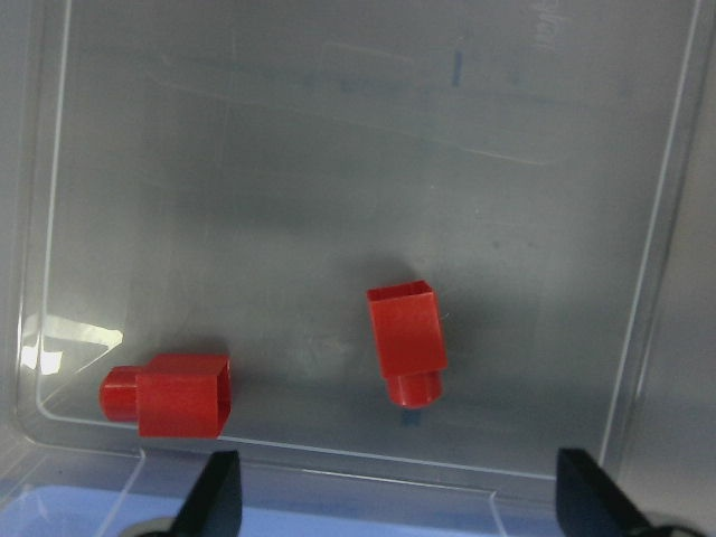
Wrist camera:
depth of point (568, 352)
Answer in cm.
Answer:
28.3
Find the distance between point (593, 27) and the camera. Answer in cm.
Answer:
26.1
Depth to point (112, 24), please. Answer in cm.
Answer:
24.9
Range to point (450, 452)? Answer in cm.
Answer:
28.7
